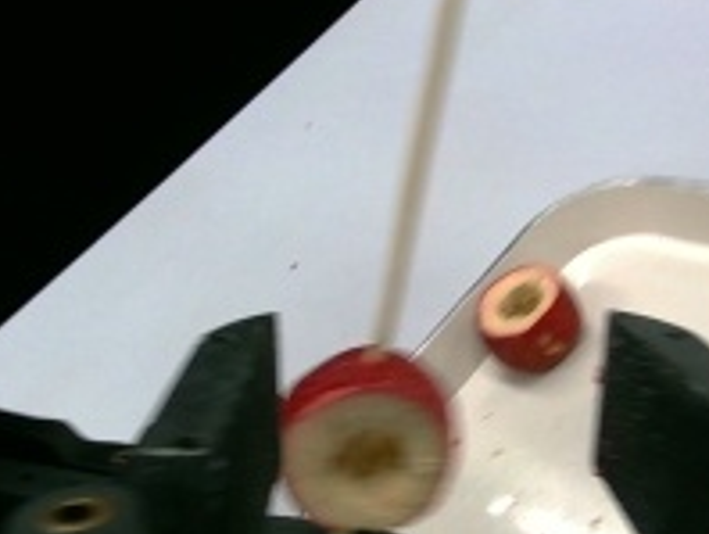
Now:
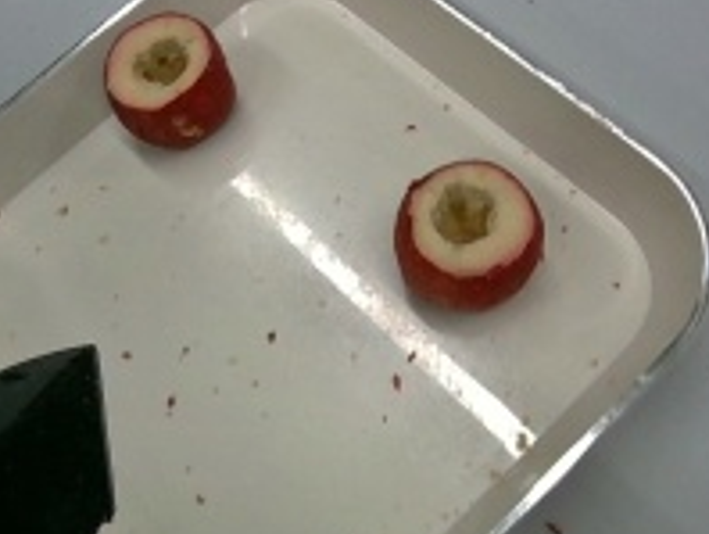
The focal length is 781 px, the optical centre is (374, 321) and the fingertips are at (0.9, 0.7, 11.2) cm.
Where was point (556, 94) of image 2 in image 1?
out of view
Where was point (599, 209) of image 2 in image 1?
out of view
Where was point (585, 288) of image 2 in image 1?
out of view
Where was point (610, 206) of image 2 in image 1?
out of view
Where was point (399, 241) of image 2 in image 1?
out of view
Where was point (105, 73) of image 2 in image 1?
[477, 320]
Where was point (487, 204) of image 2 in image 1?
out of view
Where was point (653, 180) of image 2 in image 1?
out of view
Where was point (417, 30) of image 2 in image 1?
out of view
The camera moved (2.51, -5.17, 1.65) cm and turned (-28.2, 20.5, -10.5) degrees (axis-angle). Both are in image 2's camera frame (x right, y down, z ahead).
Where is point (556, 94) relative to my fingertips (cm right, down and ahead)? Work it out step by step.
In image 1: out of view, so can't triangulate
Depth by eye ≈ 16.8 cm
Right of the camera = (x − centre x) × depth ÷ focal length = (556 − 374) × 16.8 ÷ 781 = 3.9 cm
Down from the camera = (y − centre y) × depth ÷ focal length = (94 − 321) × 16.8 ÷ 781 = -4.9 cm
Offset = (right, down, depth) − fingertips = (3.9, -4.9, 16.8) − (0.9, 0.7, 11.2) = (3.0, -5.6, 5.6) cm
Between the fingers? no
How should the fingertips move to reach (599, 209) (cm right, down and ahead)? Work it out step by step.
In image 1: out of view, so can't triangulate
Depth by eye ≈ 17.4 cm
Right of the camera = (x − centre x) × depth ÷ focal length = (599 − 374) × 17.4 ÷ 781 = 5.0 cm
Down from the camera = (y − centre y) × depth ÷ focal length = (209 − 321) × 17.4 ÷ 781 = -2.5 cm
Offset = (right, down, depth) − fingertips = (5.0, -2.5, 17.4) − (0.9, 0.7, 11.2) = (4.1, -3.2, 6.2) cm
Between the fingers? no
